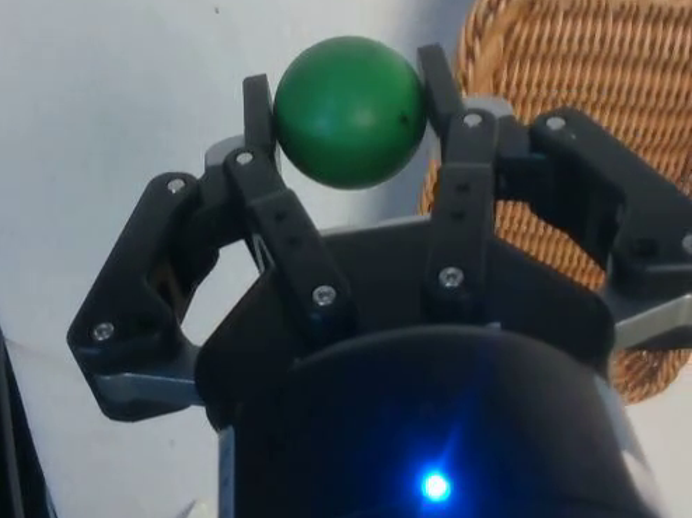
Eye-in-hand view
Question: check: width of the ball < 1.5 centimeters? Answer yes or no.
Answer: no

Question: If I'm looking through this camera, how far away is the ball? Give it in centimeters. No need to be exact.
Answer: 20 centimeters

